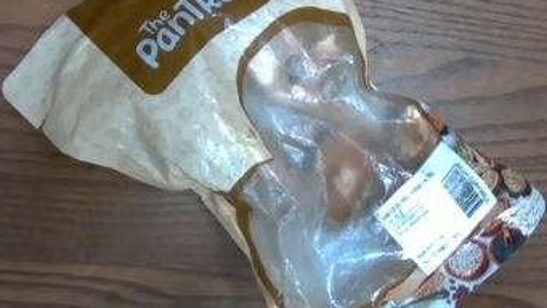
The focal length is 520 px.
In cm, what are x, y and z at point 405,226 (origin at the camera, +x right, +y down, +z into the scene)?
(5.8, 3.2, 22.6)

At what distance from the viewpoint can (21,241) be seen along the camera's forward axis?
242mm

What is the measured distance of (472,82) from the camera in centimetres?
26.8

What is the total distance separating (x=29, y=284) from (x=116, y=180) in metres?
0.062

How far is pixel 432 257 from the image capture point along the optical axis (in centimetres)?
22.9

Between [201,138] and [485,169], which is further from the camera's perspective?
[485,169]

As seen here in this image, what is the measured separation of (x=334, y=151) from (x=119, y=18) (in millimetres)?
105

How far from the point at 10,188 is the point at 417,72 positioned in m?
0.202

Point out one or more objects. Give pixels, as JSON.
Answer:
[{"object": "tan-and-clear plastic pouch", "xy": [252, 108]}]

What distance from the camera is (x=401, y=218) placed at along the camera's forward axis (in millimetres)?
226

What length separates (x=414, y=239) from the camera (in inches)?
8.96

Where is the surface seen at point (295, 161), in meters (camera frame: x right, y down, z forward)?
(0.010, 0.003, 0.228)

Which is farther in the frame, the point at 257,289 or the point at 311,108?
the point at 257,289

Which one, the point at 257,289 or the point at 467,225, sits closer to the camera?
the point at 467,225

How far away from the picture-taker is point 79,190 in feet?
0.805

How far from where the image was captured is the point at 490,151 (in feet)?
0.885

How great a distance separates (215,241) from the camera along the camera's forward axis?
0.253m

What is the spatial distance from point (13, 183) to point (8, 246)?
0.029 metres
